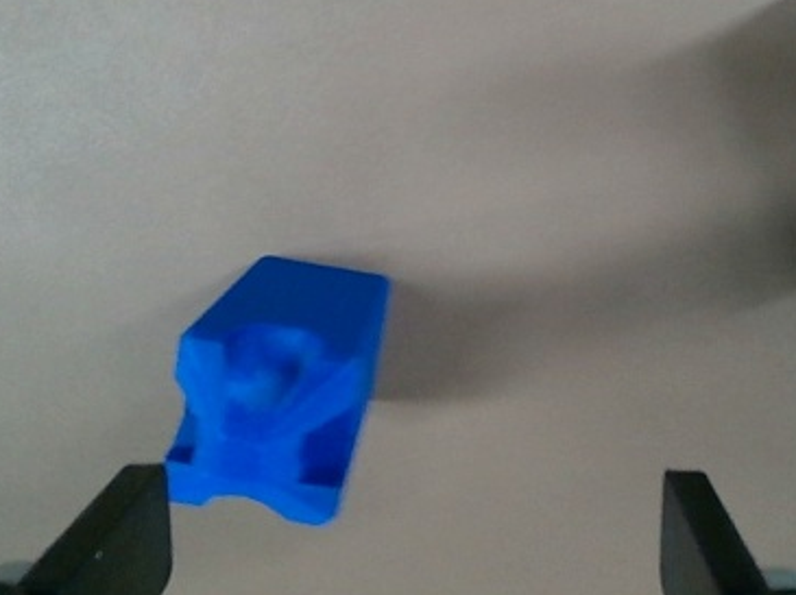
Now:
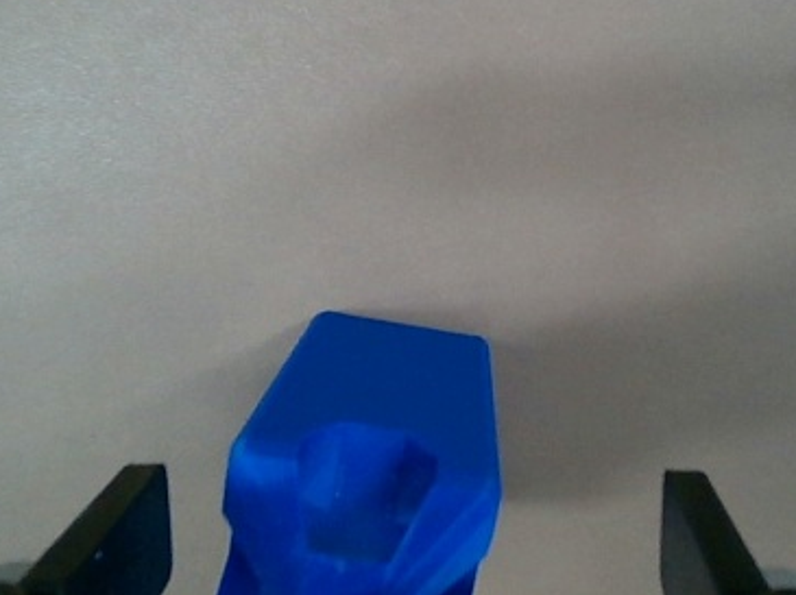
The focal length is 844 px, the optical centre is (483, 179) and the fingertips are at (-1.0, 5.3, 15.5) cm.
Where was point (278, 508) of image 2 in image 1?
[210, 375]
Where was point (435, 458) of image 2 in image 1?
[324, 346]
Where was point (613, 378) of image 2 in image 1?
[483, 311]
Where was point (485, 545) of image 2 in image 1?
[356, 405]
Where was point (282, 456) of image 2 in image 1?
[214, 340]
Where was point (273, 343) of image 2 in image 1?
[225, 279]
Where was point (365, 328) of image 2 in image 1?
[294, 267]
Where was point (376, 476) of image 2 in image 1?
[283, 360]
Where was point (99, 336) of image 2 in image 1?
[94, 275]
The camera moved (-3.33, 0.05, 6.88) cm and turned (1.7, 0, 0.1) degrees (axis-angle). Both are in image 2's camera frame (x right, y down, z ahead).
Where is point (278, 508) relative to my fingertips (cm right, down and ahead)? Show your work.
In image 1: (210, 375)
Lens distortion: small
With the camera's turn undone = (210, 375) rotated by (-1.7, 0, -0.1) degrees = (208, 402)
Parallax in y = 402 − 508 = -106 px
Pixels from centre = 402 − 179 = 223 px
Depth = (focal length × move down − pixels from centre × move ahead) ÷ parallax = (844 × 0.05 − 223 × 6.88) ÷ (-106) = (42.2 − 1534.24) ÷ (-106) = -1492.04 ÷ (-106) = 14.1 cm
Right of the camera = (x − centre x) × depth ÷ focal length = (278 − 483) × 14.1 ÷ 844 = -3.4 cm
Down from the camera = (y − centre y) × depth ÷ focal length = (508 − 179) × 14.1 ÷ 844 = 5.5 cm
From the fingertips = (right, down, depth) − fingertips = (-3.4, 5.5, 14.1) − (-1.0, 5.3, 15.5) = (-2.4, 0.2, -1.4) cm
Between the fingers? maybe
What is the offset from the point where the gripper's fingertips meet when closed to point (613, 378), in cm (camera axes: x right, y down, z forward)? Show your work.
In image 1: (483, 311)
Lens distortion: small
With the camera's turn undone = (483, 311) rotated by (-1.7, 0, -0.1) degrees = (483, 337)
Parallax in x = 483 − 613 = -130 px
Pixels from centre = 483 − 483 = 0 px
Depth = (focal length × move right − pixels from centre × move ahead) ÷ parallax = (844 × (-3.33) − 0 × 6.88) ÷ (-130) = (-2810.52 − 0) ÷ (-130) = -2810.52 ÷ (-130) = 21.6 cm
Right of the camera = (x − centre x) × depth ÷ focal length = (613 − 483) × 21.6 ÷ 844 = 3.3 cm
Down from the camera = (y − centre y) × depth ÷ focal length = (378 − 179) × 21.6 ÷ 844 = 5.1 cm
From the fingertips = (right, down, depth) − fingertips = (3.3, 5.1, 21.6) − (-1.0, 5.3, 15.5) = (4.3, -0.2, 6.1) cm
Between the fingers? no
